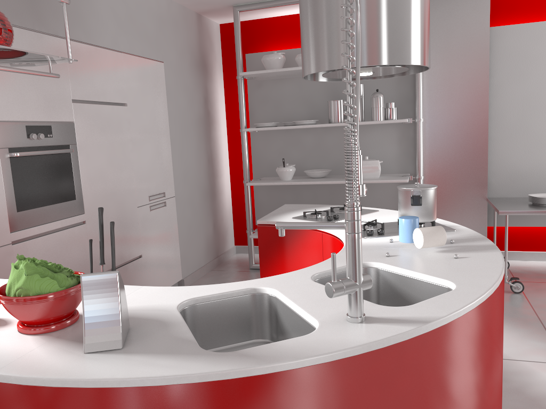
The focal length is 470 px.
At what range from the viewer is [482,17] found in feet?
13.5

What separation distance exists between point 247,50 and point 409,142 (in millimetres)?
2023

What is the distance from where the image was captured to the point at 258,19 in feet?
16.7

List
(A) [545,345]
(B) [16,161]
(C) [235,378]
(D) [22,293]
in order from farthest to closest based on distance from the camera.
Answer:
(A) [545,345] > (B) [16,161] > (D) [22,293] > (C) [235,378]

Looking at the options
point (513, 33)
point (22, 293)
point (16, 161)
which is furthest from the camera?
point (513, 33)

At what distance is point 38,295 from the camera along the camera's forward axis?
1202mm

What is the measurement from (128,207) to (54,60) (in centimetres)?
224

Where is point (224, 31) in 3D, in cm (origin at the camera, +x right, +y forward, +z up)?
(-53, 521, 191)

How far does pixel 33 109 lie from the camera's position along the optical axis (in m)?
2.70

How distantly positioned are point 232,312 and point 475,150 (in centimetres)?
352

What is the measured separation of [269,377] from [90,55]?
283 centimetres

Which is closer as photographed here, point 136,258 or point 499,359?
point 499,359

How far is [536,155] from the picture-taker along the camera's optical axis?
4234mm

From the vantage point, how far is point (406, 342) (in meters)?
1.14

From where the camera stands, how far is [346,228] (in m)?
1.19

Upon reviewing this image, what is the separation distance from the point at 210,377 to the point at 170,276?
10.7 feet

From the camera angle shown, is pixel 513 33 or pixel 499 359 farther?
pixel 513 33

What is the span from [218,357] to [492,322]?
2.87ft

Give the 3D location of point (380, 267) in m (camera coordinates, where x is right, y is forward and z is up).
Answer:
(0.40, 1.74, -0.23)

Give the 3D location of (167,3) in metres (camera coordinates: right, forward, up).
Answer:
(-0.92, 4.15, 1.77)

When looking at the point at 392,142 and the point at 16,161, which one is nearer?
the point at 16,161

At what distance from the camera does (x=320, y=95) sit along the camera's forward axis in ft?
15.5

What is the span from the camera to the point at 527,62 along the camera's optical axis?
4.14 m
